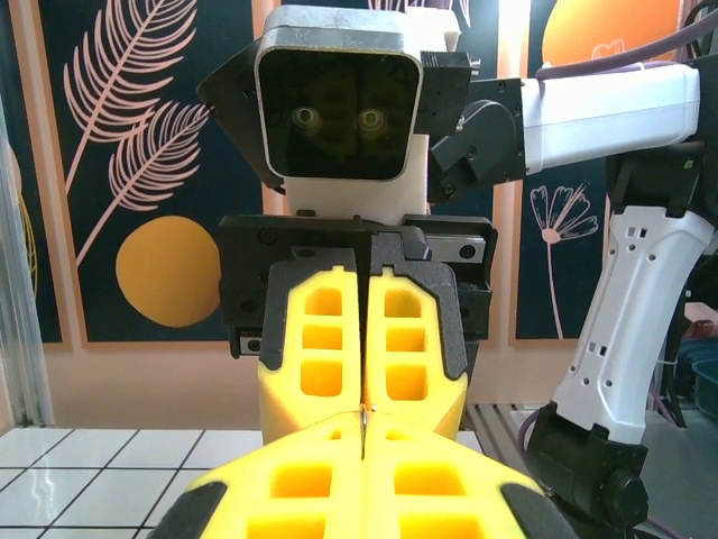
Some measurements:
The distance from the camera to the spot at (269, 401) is 10.6cm.
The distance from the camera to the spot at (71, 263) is 70.7cm.
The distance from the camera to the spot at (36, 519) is 48.4cm.
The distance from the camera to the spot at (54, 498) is 51.6cm.
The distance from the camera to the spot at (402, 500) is 6.0cm.
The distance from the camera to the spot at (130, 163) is 67.6cm.
